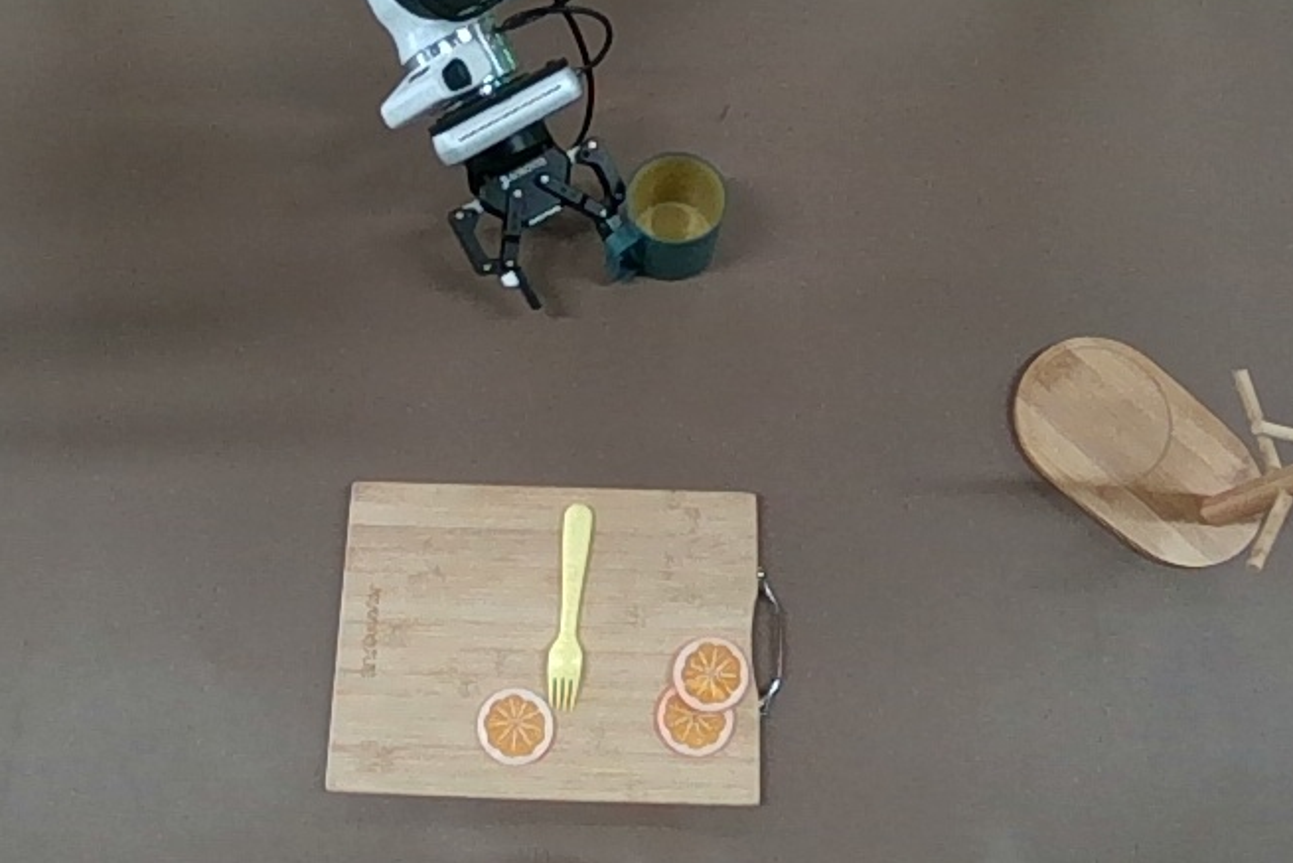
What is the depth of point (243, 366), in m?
1.118
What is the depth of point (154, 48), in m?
1.232
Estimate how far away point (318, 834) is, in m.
0.986
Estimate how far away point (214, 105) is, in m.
1.204
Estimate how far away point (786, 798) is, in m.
0.989
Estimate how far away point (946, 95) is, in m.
1.200
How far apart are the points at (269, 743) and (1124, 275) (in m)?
0.812
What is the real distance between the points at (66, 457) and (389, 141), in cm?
39.1
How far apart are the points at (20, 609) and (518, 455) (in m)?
0.419
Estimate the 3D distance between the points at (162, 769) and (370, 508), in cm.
25.1
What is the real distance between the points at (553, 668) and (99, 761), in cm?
35.9
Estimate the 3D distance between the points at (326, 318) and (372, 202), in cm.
11.5
